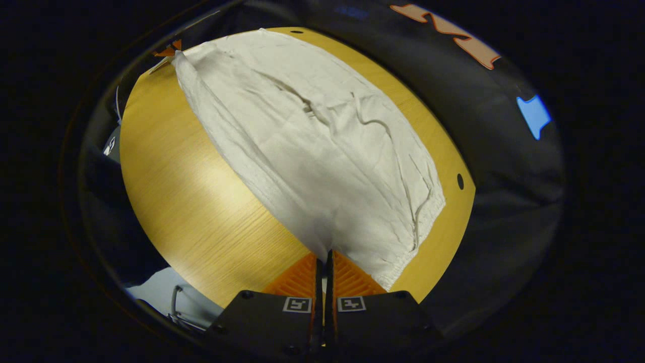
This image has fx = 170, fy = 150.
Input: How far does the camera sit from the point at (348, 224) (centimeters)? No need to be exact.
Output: 19 centimeters.
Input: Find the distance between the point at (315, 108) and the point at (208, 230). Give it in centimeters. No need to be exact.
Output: It's about 23 centimeters.
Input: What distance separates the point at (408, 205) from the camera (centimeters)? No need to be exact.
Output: I'd say 24 centimeters.
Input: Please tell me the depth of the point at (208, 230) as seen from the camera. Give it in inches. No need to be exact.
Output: It's about 6 inches away.
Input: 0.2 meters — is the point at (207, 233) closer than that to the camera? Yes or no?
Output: yes
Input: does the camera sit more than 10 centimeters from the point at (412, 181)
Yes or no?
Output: yes
